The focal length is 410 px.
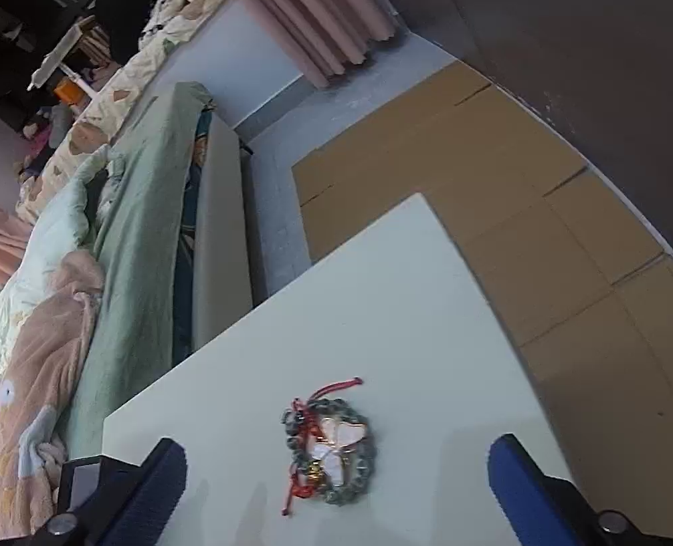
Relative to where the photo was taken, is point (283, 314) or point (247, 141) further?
point (247, 141)

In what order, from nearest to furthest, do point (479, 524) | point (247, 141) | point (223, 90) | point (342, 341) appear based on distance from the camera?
point (479, 524), point (342, 341), point (223, 90), point (247, 141)

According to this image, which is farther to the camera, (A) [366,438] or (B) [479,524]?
(A) [366,438]

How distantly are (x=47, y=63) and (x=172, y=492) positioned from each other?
6.633 feet

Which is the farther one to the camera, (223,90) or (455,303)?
(223,90)

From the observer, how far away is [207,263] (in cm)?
87.8

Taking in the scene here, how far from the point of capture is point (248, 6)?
1.224 m

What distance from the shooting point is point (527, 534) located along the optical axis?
0.075 m

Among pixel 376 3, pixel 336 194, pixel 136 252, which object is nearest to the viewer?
pixel 136 252

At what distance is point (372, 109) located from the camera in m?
1.317

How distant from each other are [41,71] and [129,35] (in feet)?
1.424

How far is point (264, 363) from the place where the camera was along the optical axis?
313 mm

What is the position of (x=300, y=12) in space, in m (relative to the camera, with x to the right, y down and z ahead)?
(-0.129, -0.960, 1.281)

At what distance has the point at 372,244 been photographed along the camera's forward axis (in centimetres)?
30.7

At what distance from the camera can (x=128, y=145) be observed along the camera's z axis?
4.014 feet

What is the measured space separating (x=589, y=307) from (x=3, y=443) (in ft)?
3.369

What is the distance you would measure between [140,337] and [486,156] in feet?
2.717

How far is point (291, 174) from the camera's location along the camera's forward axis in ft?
4.568

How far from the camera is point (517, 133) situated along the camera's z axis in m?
0.889

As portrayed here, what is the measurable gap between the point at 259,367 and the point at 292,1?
1420mm

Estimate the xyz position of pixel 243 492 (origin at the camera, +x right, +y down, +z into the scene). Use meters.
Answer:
(-0.068, 0.155, 0.259)

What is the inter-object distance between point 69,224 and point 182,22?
3.349ft

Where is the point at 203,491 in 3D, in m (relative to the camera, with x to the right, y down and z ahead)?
(-0.108, 0.172, 0.282)
